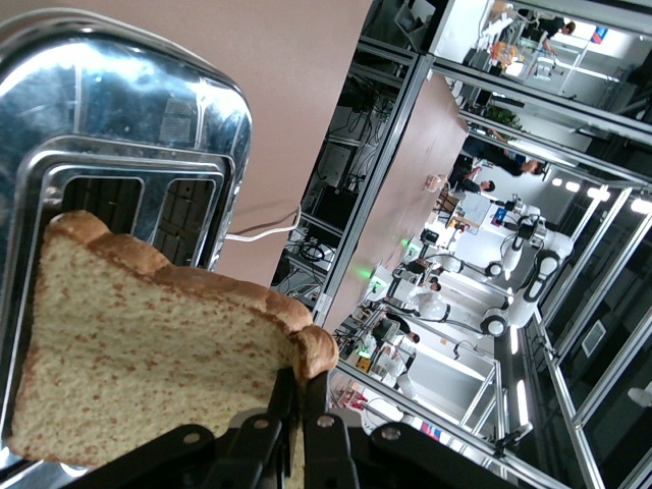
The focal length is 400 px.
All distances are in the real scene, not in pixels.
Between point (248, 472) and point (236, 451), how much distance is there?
1.4 cm

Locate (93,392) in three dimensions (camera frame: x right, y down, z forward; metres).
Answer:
(-0.090, 0.056, 0.150)

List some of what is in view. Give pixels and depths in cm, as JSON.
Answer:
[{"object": "bread", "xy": [154, 357], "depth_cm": 14.6}]

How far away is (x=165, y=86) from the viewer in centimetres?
16.2

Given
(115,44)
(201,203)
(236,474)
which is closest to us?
(236,474)

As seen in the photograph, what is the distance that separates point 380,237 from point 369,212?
0.414 metres

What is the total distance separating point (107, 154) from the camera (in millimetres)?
151

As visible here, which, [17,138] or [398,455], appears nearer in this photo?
[398,455]

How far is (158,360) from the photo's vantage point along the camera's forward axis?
0.147m

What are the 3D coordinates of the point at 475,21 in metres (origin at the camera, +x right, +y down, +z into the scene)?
(0.594, -0.908, 1.582)

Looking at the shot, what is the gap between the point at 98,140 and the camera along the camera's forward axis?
0.476ft

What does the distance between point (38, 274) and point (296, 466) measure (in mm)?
115

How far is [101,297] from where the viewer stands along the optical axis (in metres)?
0.142

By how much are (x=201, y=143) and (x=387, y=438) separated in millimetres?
158

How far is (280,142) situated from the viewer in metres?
0.626

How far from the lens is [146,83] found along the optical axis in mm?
153

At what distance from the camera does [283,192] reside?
716mm
